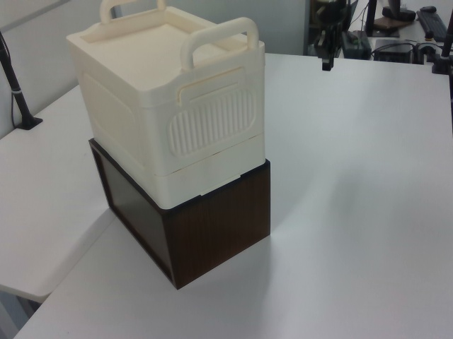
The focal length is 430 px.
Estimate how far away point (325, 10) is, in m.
0.954
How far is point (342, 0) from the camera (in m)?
0.958
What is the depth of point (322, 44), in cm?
98.0
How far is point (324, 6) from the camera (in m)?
0.963
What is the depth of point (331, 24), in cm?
96.9
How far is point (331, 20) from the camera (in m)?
0.964
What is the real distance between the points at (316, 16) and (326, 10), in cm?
3.2
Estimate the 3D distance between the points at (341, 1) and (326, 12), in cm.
4.0
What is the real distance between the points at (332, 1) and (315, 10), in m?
0.043
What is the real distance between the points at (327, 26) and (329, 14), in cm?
2.8
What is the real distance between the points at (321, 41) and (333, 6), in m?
0.078
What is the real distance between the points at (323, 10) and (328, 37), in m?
0.066
